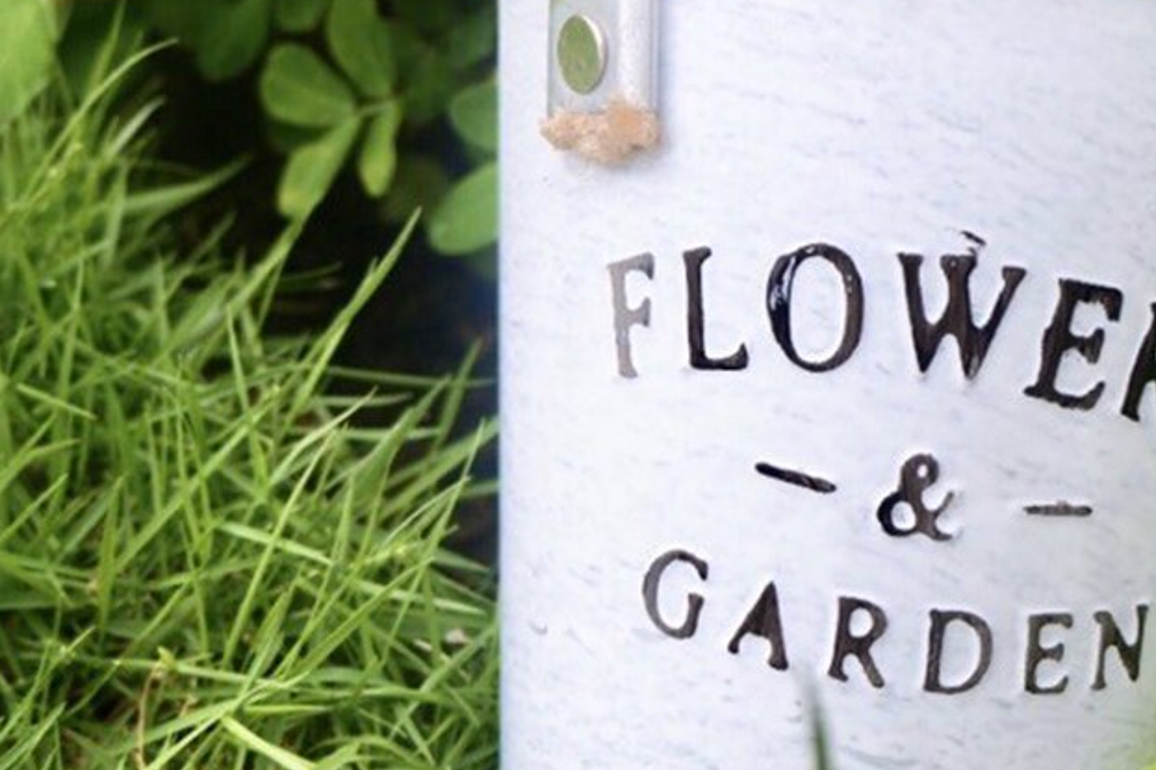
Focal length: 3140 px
Q: Camera distance of the white metal bucket?
A) 272mm
B) 120mm
C) 409mm
D) 181mm
A: C) 409mm
Q: How far do you reckon the white metal bucket located at <884, 416> is from the spot at <949, 208>?
A) 57mm
B) 28mm
C) 116mm
A: B) 28mm
Q: What is the Euclidean distance between the frayed rope end located at <603, 132> and the spot at <269, 691>?
A) 96mm
B) 429mm
C) 260mm
D) 158mm
A: A) 96mm
Q: Estimate the distance from the camera to the frayed rope end located at <603, 132>.
A) 413mm
B) 830mm
C) 1671mm
D) 3363mm
A: A) 413mm
Q: Distance, the spot at <860, 114> to the spot at <1071, 524>?
A) 113mm
B) 62mm
A: B) 62mm
Q: Report the depth value at the spot at <269, 691>.
A) 76mm
B) 441mm
C) 245mm
D) 137mm
A: B) 441mm
